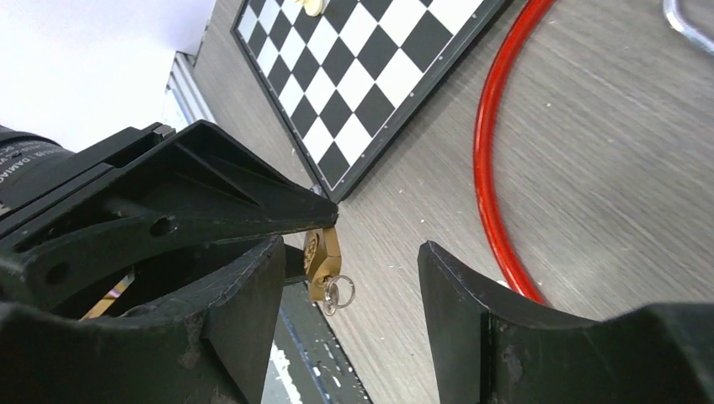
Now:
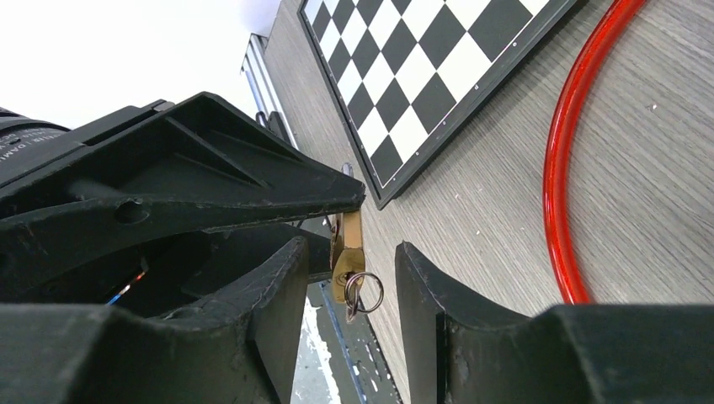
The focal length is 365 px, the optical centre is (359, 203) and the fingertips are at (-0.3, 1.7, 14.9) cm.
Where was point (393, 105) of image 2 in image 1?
[336, 114]
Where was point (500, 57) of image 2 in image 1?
[430, 69]
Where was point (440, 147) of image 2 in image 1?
[383, 149]
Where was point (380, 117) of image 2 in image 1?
[324, 125]
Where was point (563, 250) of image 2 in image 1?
[494, 225]
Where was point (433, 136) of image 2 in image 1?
[376, 139]
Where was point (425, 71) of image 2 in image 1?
[365, 83]
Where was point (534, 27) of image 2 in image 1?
[455, 44]
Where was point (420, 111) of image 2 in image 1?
[363, 118]
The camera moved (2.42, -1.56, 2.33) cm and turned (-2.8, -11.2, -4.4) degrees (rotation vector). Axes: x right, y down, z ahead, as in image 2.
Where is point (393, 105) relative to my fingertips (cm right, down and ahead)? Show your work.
In image 1: (336, 114)
Lens distortion: small
Without the rotation = (336, 114) rotated by (2.8, 11.2, 4.4) degrees = (416, 95)
Parallax in x = 416 − 393 = 23 px
Pixels from centre = 416 − 359 = 57 px
Depth = (focal length × move right − pixels from centre × move ahead) / parallax = (365 × 2.42 − 57 × 2.33) / 23 = (883.3 − 132.81) / 23 = 750.49 / 23 = 32.6 cm
Right of the camera = (x − centre x) × depth / focal length = (393 − 359) × 32.6 / 365 = 3.0 cm
Down from the camera = (y − centre y) × depth / focal length = (105 − 203) × 32.6 / 365 = -8.8 cm
From the fingertips = (right, down, depth) − fingertips = (3.0, -8.8, 32.6) − (-0.3, 1.7, 14.9) = (3.3, -10.5, 17.7) cm
If I closed now, would that point be between the fingertips? no
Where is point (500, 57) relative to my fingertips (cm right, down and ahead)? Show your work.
In image 1: (430, 69)
Lens distortion: small
Without the rotation = (430, 69) rotated by (2.8, 11.2, 4.4) degrees = (522, 48)
Parallax in x = 522 − 500 = 22 px
Pixels from centre = 522 − 359 = 163 px
Depth = (focal length × move right − pixels from centre × move ahead) / parallax = (365 × 2.42 − 163 × 2.33) / 22 = (883.3 − 379.79) / 22 = 503.51 / 22 = 22.9 cm
Right of the camera = (x − centre x) × depth / focal length = (500 − 359) × 22.9 / 365 = 8.8 cm
Down from the camera = (y − centre y) × depth / focal length = (57 − 203) × 22.9 / 365 = -9.2 cm
From the fingertips = (right, down, depth) − fingertips = (8.8, -9.2, 22.9) − (-0.3, 1.7, 14.9) = (9.1, -10.9, 8.0) cm
If I closed now, would that point be between the fingertips? no
